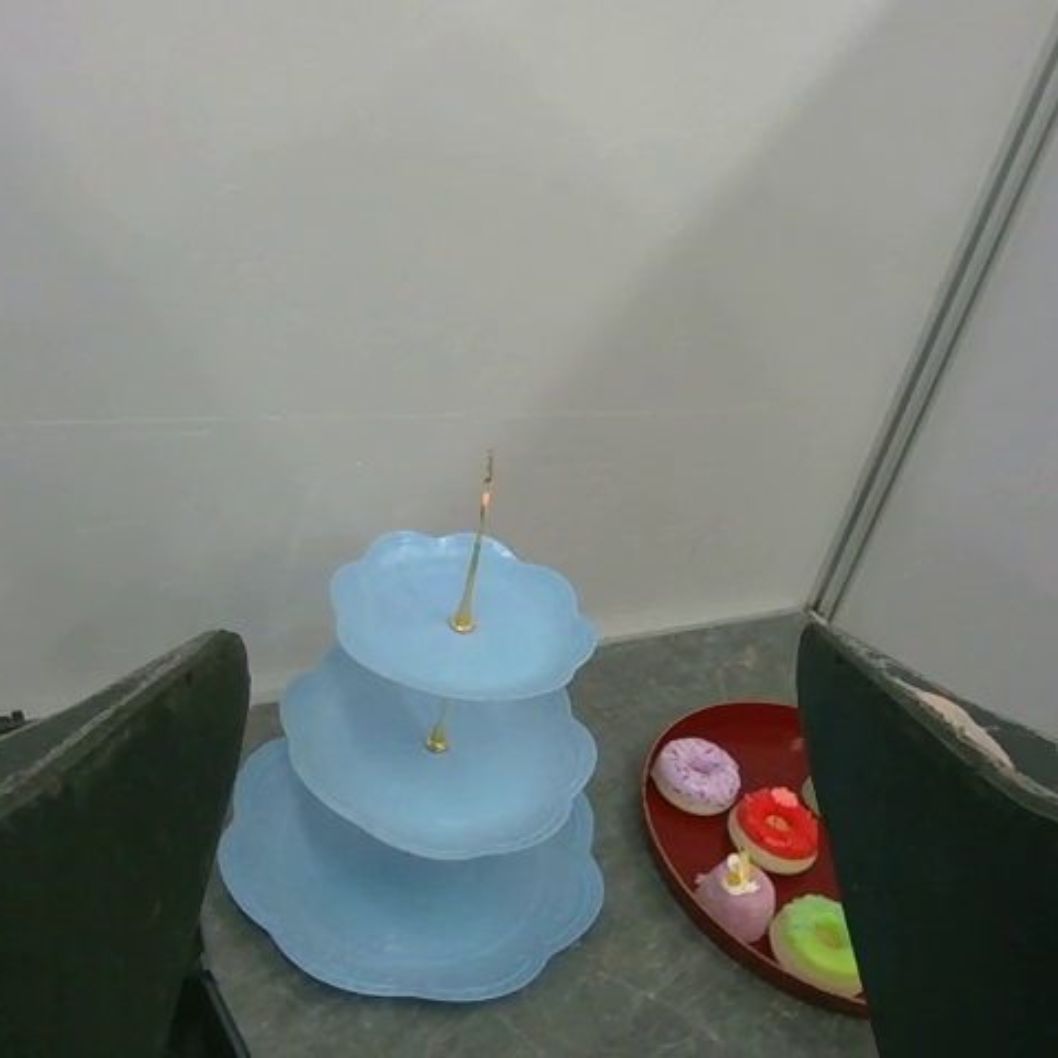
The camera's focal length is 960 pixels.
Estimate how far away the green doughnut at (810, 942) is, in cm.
59.5
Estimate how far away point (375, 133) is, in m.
0.609
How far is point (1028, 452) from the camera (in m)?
0.892
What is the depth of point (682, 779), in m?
0.742
